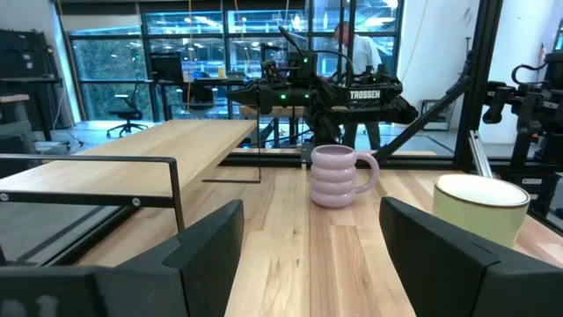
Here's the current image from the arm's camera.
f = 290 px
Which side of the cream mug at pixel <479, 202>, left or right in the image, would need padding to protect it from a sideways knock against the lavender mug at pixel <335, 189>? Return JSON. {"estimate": "left"}
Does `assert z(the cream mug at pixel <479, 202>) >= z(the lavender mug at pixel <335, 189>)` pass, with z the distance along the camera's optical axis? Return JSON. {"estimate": "no"}
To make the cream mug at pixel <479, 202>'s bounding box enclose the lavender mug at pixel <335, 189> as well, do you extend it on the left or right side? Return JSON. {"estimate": "left"}
